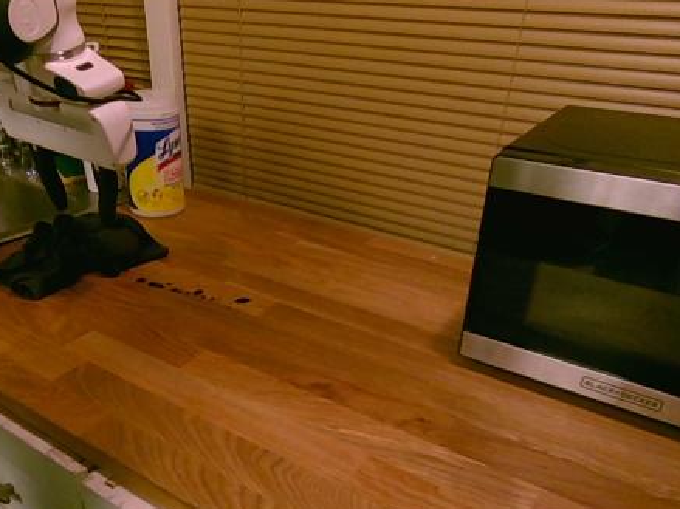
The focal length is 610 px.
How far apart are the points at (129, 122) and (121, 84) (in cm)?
4.1
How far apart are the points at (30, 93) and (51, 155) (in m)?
0.12
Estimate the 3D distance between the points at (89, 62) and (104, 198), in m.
0.16
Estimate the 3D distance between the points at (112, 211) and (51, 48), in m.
0.20
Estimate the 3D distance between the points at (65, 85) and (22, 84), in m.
0.06
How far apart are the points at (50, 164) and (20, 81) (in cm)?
13.4
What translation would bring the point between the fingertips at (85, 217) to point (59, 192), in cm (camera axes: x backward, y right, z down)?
0.1, -3.4, -3.3
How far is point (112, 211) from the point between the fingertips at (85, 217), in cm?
5.7
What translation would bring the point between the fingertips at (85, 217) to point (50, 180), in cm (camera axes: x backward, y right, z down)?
2.1, -4.0, -4.4
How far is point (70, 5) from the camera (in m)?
0.64
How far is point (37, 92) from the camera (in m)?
0.66
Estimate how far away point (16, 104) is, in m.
0.73
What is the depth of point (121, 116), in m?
0.68
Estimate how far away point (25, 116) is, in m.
0.73
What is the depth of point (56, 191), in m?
0.80
